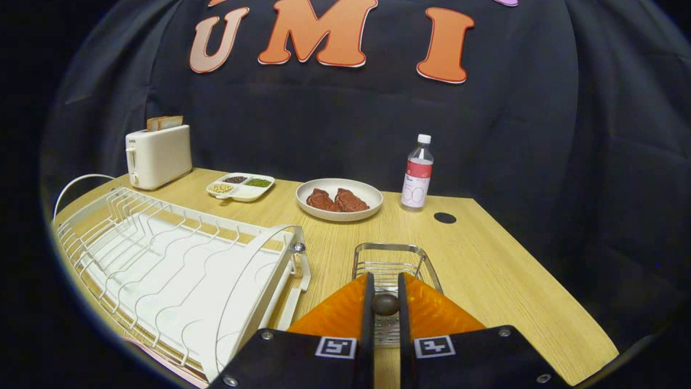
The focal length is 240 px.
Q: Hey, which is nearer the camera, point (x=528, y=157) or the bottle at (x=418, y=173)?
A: The bottle at (x=418, y=173).
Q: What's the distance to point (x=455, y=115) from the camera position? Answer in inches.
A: Roughly 23.3 in.
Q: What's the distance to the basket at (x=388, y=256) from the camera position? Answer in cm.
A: Roughly 35.4 cm.
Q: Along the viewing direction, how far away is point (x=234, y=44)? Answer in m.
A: Roughly 0.606 m.
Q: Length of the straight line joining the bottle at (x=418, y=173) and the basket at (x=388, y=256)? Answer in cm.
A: Roughly 24.1 cm.
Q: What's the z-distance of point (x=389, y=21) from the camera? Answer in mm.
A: Roughly 509 mm.
